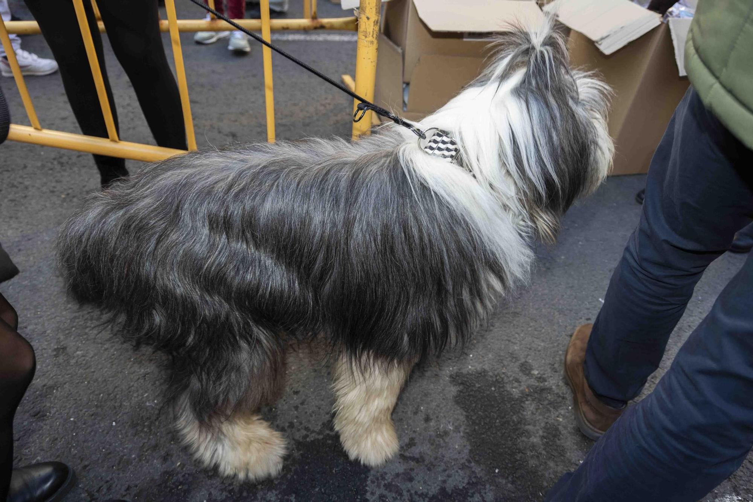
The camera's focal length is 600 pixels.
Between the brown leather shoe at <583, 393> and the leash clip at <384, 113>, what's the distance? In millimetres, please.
558 millimeters
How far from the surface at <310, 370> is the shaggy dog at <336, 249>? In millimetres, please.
383 millimeters
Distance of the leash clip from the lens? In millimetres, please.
865 millimeters
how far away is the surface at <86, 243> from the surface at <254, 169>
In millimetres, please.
239 millimeters
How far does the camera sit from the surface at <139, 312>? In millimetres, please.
771 millimeters
